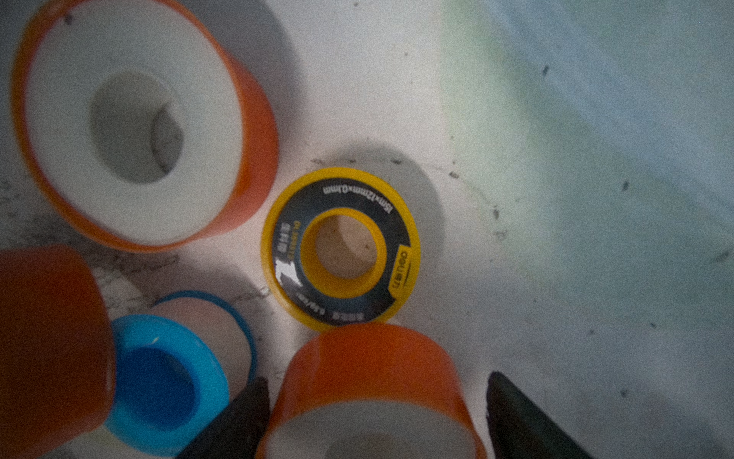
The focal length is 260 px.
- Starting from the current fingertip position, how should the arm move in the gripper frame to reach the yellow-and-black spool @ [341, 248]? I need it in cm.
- 1.3 cm left; 3.6 cm up; 3.1 cm forward.
